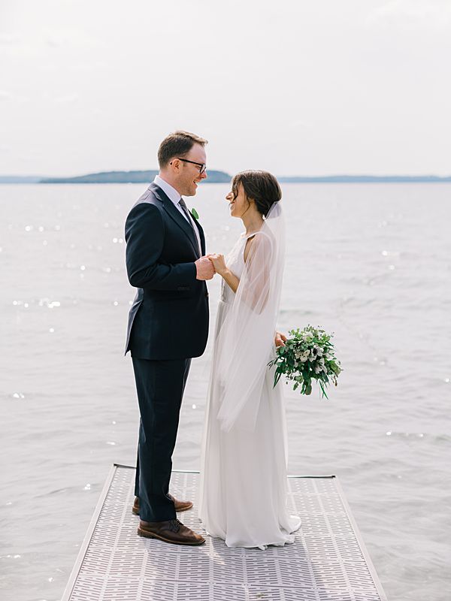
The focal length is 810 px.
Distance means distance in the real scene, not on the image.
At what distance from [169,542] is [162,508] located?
0.59 ft

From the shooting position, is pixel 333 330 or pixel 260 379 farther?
pixel 333 330

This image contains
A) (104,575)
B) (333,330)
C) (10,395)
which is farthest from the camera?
(333,330)

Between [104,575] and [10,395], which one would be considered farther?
[10,395]

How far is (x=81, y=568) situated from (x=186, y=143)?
2.16 meters

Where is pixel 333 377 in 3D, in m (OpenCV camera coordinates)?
(0.58, 0.41, 4.32)

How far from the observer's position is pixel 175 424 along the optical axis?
4246 mm

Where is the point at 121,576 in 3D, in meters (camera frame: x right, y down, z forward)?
(-0.49, 1.30, 3.80)

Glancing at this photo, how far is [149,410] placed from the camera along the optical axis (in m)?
4.17

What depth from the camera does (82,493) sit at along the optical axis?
567 cm

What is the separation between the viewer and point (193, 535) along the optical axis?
4.19 meters

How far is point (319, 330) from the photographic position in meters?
4.26

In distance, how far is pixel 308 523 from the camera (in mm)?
4469

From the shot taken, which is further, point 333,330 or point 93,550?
point 333,330

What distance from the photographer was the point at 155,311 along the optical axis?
13.5 ft

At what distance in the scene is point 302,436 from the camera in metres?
7.02

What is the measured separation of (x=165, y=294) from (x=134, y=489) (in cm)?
132

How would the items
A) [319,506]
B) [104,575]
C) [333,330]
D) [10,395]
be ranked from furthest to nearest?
[333,330], [10,395], [319,506], [104,575]

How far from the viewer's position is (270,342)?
418 cm

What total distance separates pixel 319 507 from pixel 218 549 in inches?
33.7

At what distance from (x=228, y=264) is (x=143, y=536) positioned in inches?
59.1

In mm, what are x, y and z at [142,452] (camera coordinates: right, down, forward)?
(-437, 800, 4238)

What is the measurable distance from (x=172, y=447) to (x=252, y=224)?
1.25m
